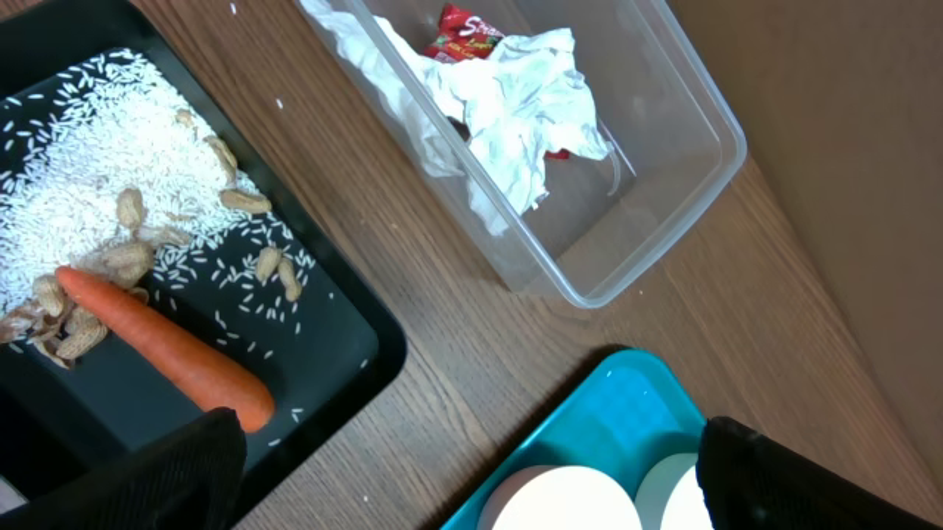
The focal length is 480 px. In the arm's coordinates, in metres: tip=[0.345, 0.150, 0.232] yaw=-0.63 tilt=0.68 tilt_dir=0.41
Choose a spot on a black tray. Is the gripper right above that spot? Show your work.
Black tray: at (326, 354)
Spot straight below the gripper: (335, 355)
Error right in the picture ≈ -0.006 m
Error up in the picture ≈ 0.002 m
Picture right, in the arm's axes = (cos(yaw), sin(yaw)) = (cos(-0.63), sin(-0.63)) = (0.808, -0.589)
Picture up, in the arm's axes = (-sin(yaw), cos(yaw)) = (0.589, 0.808)
Move = error right * picture right + error up * picture up = -0.006 * (0.808, -0.589) + 0.002 * (0.589, 0.808) = (-0.004, 0.005) m
New position = tip + move = (0.345, 0.150) + (-0.004, 0.005) = (0.341, 0.155) m
Distance to move = sqrt((-0.004)^2 + 0.005^2) = 0.006 m
Lined up (within 0.02 m)? 0.006 < 0.02, so yes
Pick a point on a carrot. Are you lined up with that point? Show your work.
Carrot: at (162, 361)
Spot straight below the gripper: (335, 355)
Error right in the picture ≈ -0.094 m
Error up in the picture ≈ 0.000 m
Picture right, in the arm's axes = (cos(yaw), sin(yaw)) = (cos(-0.63), sin(-0.63)) = (0.808, -0.589)
Picture up, in the arm's axes = (-sin(yaw), cos(yaw)) = (0.589, 0.808)
Move = error right * picture right + error up * picture up = -0.094 * (0.808, -0.589) + 0.000 * (0.589, 0.808) = (-0.076, 0.055) m
New position = tip + move = (0.345, 0.150) + (-0.076, 0.055) = (0.269, 0.205) m
Distance to move = sqrt((-0.076)^2 + 0.055^2) = 0.094 m
Lined up (within 0.02 m)? 0.094 >= 0.02, so no
